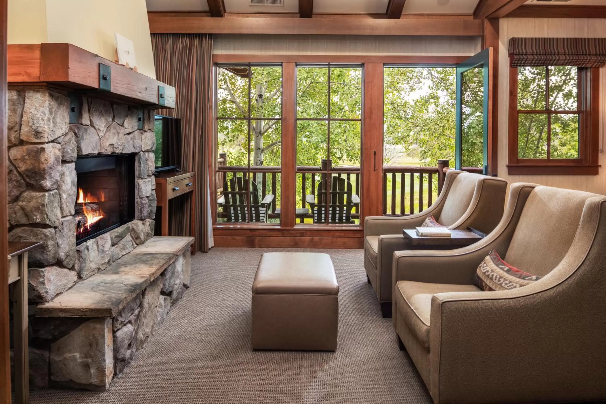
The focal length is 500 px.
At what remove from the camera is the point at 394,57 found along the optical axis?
5.54 m

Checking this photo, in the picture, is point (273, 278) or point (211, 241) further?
point (211, 241)

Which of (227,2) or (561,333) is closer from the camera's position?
(561,333)

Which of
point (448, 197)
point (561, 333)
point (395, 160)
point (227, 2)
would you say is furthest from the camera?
point (395, 160)

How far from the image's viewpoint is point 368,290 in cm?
402

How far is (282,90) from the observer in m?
5.55

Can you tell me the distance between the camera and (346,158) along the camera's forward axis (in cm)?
848

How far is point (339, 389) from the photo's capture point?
2359 millimetres

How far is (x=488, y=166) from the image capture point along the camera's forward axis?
4.95 m

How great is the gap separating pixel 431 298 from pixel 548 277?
0.48m

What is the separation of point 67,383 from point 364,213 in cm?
386

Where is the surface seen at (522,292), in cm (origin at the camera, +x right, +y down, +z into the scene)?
(88, 36, 198)

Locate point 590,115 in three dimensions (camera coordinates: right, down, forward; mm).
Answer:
(3056, -917, 5258)

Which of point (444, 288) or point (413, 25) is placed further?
point (413, 25)

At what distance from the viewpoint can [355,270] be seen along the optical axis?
4672 millimetres

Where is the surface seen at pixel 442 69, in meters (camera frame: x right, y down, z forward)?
(2.75, -2.62, 9.79)

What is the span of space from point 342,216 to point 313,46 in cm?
200

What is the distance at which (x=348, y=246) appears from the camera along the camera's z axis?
5.70 meters

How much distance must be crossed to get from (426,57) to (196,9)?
2613 mm

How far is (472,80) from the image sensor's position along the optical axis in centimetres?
521

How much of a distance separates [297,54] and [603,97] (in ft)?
10.8

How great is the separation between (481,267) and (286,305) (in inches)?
41.6

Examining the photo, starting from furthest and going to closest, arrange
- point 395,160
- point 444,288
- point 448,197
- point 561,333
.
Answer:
point 395,160 → point 448,197 → point 444,288 → point 561,333
